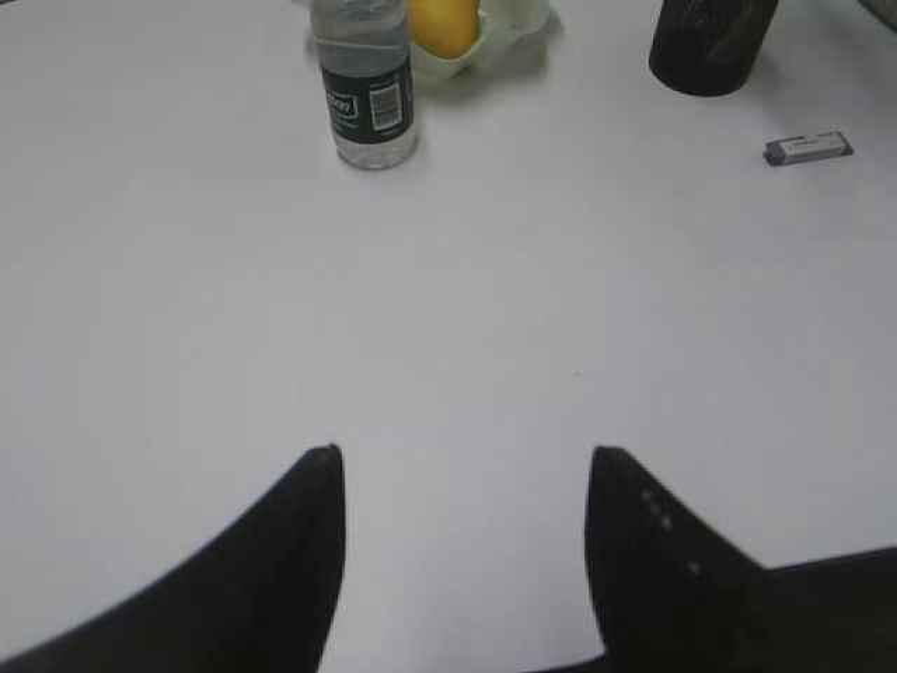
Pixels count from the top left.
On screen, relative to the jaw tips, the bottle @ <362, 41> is higher.
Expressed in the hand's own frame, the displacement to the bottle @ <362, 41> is 0.056 m left, 0.080 m up and 0.322 m forward.
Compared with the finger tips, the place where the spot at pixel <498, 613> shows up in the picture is lower.
